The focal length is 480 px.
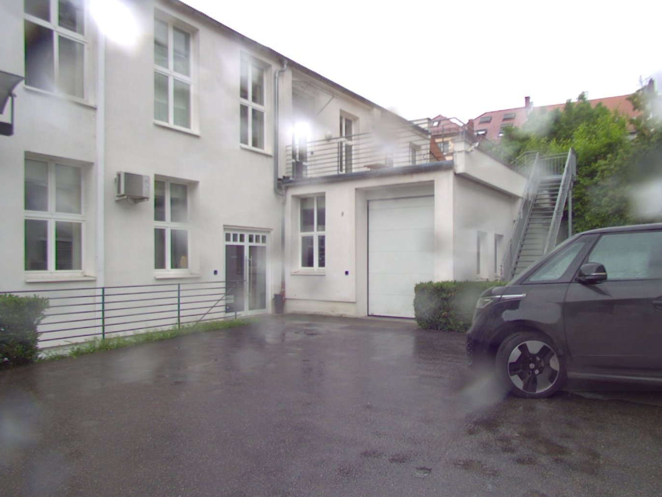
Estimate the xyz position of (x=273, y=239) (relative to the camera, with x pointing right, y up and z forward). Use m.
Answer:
(-1.79, 0.29, 15.14)

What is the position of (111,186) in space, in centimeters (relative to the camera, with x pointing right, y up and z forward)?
(-482, 133, 1089)

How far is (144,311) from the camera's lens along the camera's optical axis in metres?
11.4

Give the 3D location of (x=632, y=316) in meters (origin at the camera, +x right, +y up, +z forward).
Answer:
(3.03, -0.67, 4.76)

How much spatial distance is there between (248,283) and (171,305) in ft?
9.28

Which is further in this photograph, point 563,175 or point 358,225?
point 563,175

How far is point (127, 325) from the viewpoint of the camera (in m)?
11.1

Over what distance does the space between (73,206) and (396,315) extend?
8.94 metres

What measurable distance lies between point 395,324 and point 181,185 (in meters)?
6.58

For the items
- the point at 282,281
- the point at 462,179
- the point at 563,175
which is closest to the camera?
the point at 462,179

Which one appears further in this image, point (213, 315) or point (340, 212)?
point (340, 212)

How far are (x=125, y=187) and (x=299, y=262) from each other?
6.14 m

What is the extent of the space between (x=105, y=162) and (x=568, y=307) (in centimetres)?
957

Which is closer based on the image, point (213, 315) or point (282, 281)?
point (213, 315)

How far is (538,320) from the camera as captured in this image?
520cm

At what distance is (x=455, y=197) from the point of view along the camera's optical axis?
40.0ft

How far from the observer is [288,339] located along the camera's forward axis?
15.1 m

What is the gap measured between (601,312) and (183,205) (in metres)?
11.6

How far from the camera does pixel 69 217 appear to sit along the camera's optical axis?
34.3 feet

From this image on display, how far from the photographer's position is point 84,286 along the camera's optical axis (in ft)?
33.9

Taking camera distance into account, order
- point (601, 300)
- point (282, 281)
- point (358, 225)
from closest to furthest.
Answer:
1. point (601, 300)
2. point (358, 225)
3. point (282, 281)

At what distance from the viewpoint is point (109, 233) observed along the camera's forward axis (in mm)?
10778

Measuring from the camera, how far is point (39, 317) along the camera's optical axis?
6.94 m
